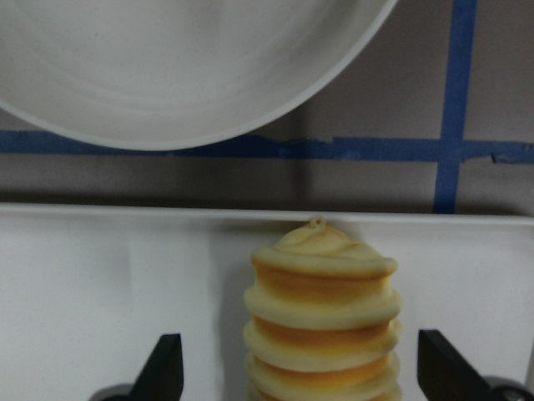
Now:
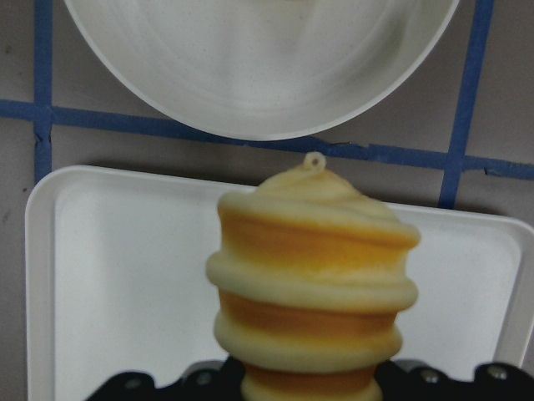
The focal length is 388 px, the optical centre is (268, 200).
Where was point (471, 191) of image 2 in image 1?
[476, 187]
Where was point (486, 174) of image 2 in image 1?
[495, 162]
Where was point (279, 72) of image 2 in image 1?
[199, 53]
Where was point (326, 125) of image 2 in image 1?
[263, 119]
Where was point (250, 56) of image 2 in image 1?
[158, 35]
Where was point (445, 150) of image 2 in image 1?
[437, 136]
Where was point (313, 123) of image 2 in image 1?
[245, 118]
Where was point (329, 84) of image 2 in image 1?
[268, 63]
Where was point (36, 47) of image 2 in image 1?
out of view
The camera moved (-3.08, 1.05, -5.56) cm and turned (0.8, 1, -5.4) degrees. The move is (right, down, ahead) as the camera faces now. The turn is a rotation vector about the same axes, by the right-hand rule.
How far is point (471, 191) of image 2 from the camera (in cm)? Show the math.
In image 1: (476, 187)
Lens distortion: small
With the camera's turn undone = (476, 187) rotated by (-0.8, -1, 5.4) degrees = (467, 212)
Parallax in y = 212 − 191 = 21 px
Pixels from centre = 212 − 200 = 12 px
Depth = (focal length × move down − pixels from centre × move ahead) / parallax = (388 × 1.05 − 12 × (-5.56)) / 21 = (407.4 − (-66.72)) / 21 = 474.12 / 21 = 22.6 cm
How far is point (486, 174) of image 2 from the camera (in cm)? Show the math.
In image 1: (495, 162)
Lens distortion: small
With the camera's turn undone = (495, 162) rotated by (-0.8, -1, 5.4) degrees = (488, 189)
Parallax in y = 189 − 174 = 15 px
Pixels from centre = 189 − 200 = -11 px
Depth = (focal length × move down − pixels from centre × move ahead) / parallax = (388 × 1.05 − (-11) × (-5.56)) / 15 = (407.4 − 61.16) / 15 = 346.24 / 15 = 23.1 cm
